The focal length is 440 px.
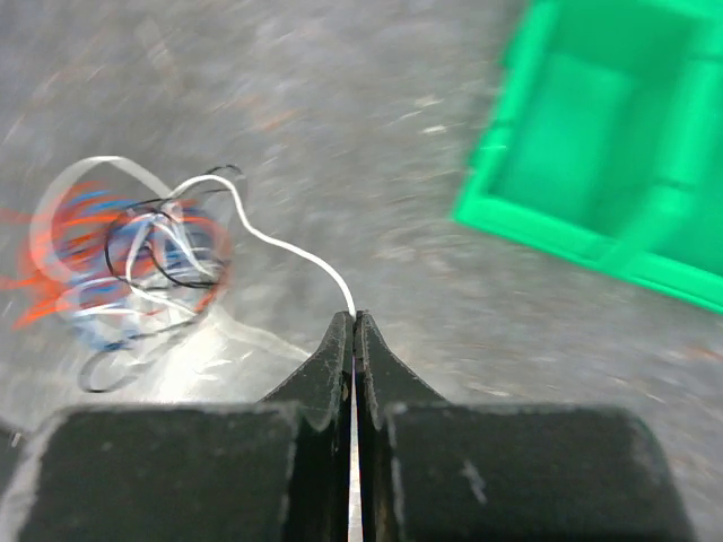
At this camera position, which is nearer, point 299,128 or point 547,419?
point 547,419

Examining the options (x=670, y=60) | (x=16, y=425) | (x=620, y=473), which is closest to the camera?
(x=620, y=473)

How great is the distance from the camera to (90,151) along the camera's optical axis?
35.2 centimetres

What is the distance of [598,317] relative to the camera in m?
0.351

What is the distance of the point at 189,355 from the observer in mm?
342

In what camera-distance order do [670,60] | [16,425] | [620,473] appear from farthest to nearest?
[16,425] > [670,60] > [620,473]

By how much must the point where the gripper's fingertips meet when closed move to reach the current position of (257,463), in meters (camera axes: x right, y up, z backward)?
(-0.005, 0.004, 0.118)

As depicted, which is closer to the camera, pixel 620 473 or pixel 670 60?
pixel 620 473

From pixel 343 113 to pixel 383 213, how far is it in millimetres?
89

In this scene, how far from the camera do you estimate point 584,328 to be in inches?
13.78

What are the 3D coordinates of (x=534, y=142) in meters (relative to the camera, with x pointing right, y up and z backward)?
(0.142, 0.105, -0.357)

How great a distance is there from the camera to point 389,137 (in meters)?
0.358

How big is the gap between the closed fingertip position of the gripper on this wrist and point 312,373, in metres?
0.055

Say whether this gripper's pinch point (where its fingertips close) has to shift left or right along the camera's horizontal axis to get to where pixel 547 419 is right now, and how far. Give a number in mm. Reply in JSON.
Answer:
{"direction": "right", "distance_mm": 17}

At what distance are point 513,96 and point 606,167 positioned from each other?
126 millimetres

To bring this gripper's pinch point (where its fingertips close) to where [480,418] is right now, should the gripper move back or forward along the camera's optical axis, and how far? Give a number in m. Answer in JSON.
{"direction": "back", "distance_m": 0.116}

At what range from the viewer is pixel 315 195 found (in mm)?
353

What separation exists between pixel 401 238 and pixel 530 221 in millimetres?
97

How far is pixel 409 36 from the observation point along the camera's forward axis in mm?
364

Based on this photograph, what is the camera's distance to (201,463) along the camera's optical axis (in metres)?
0.031

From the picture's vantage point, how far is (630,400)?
1.137 feet

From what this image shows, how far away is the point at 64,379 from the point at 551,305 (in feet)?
1.266

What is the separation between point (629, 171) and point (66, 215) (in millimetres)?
431

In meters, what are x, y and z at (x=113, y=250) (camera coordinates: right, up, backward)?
(-0.194, 0.017, -0.345)

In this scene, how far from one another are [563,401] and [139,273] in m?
0.348

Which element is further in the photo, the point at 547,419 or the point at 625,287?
the point at 625,287

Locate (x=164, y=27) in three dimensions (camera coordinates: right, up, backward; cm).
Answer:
(-16.1, 20.1, -36.0)
